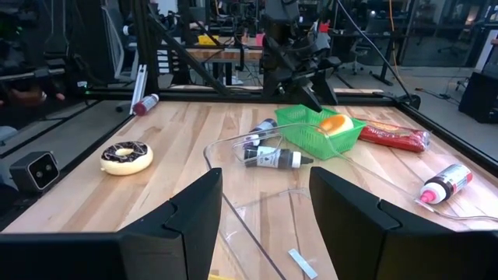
Please state where the small bottle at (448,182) is relative to the camera as three numbers (x, y, z) in cm, using axes x right, y up, z forward.

(29.1, -6.5, 36.2)

